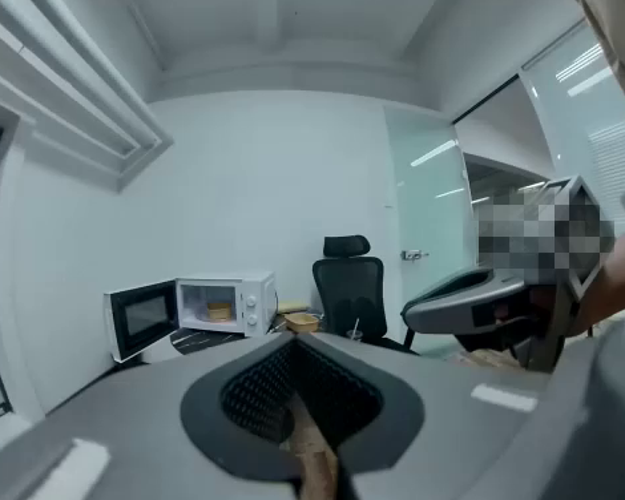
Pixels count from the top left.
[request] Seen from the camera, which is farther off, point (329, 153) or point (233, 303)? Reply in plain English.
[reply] Farther: point (329, 153)
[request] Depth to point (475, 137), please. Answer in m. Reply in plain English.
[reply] Roughly 2.0 m from the viewpoint.
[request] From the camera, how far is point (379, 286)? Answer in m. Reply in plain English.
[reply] I'd estimate 1.4 m.
